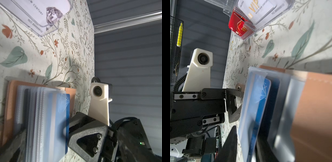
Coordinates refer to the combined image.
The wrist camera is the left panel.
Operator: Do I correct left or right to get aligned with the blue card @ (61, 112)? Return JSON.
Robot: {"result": "left"}
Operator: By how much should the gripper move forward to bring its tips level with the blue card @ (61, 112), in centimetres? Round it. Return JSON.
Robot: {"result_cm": 4}
